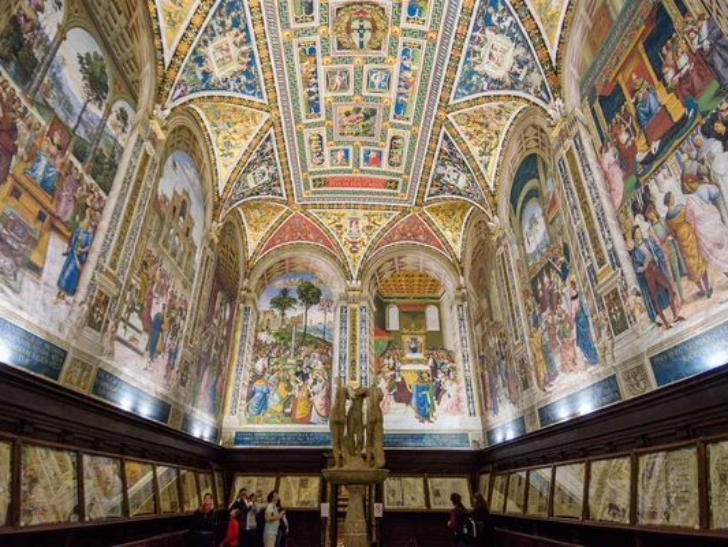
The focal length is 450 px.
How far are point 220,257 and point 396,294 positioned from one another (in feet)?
22.4

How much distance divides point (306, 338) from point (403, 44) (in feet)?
32.2

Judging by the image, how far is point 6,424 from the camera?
552 centimetres

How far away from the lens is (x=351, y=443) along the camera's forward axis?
751cm

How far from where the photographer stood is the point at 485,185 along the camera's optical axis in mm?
13300

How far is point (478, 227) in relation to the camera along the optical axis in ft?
49.2

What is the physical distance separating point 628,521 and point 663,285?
3.13 m

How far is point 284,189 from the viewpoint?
1503 centimetres

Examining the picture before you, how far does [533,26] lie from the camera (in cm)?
937

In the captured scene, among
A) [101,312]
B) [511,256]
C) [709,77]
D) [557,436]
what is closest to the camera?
[709,77]

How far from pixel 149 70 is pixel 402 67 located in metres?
5.96

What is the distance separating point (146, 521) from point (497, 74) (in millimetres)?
11885

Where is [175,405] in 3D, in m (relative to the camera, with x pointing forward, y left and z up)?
(10.70, 4.48, -3.13)

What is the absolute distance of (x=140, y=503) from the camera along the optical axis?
7570 mm

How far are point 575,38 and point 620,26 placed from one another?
1516 millimetres

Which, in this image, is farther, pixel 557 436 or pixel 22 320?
pixel 557 436

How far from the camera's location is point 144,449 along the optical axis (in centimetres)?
889

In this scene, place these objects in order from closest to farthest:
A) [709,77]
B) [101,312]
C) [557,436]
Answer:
[709,77]
[101,312]
[557,436]

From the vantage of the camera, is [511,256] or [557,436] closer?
[557,436]

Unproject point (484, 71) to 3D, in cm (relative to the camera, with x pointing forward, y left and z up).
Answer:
(1099, -290, 487)

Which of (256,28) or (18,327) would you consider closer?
(18,327)

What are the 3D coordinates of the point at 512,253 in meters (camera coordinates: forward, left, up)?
(12.01, -3.93, 0.52)

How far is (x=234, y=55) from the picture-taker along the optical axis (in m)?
10.5
